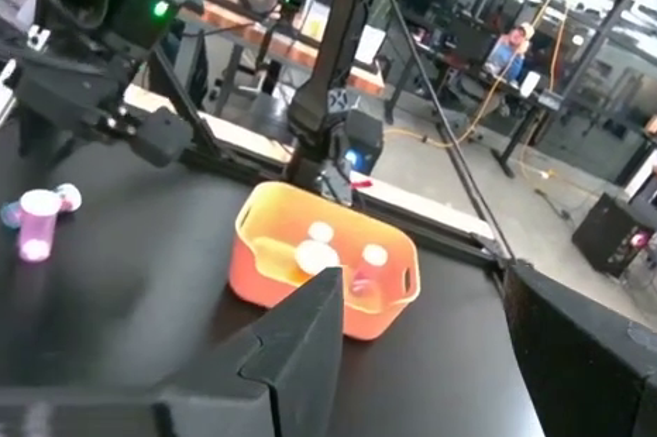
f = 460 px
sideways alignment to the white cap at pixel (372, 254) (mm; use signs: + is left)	+33
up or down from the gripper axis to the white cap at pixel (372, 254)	down
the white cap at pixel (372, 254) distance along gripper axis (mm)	387
